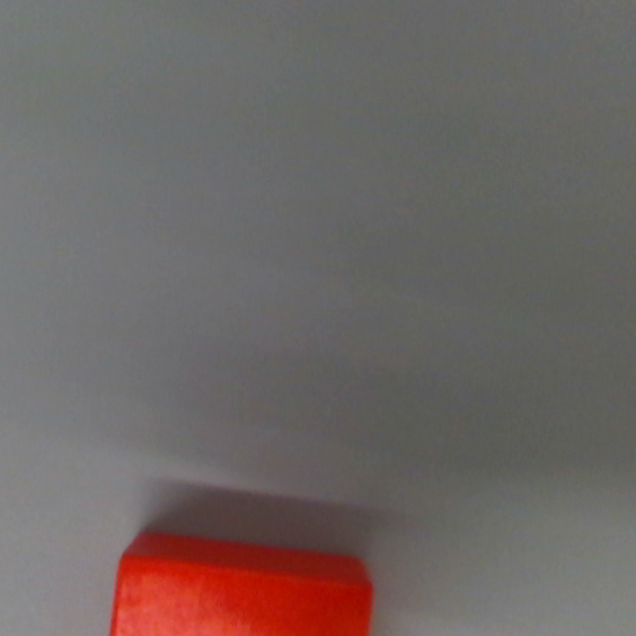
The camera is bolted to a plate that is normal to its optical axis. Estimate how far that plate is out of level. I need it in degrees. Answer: 2
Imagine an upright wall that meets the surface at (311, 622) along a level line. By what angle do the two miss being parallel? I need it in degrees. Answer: 84
